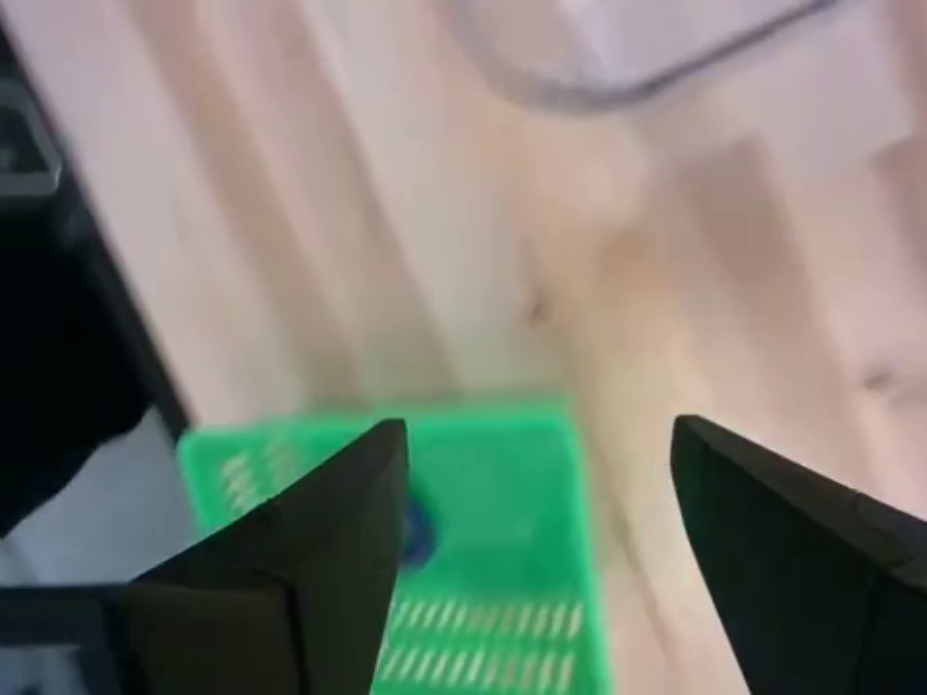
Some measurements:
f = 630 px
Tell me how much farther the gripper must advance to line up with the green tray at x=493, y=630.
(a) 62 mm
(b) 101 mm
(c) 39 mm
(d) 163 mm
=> b
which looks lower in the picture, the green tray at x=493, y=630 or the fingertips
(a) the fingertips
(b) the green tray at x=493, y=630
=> b
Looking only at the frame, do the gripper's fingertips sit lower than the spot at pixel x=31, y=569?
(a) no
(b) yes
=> a
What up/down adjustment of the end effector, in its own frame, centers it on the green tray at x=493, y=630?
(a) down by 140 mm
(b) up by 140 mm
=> a
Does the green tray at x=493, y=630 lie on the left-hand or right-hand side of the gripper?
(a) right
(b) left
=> b
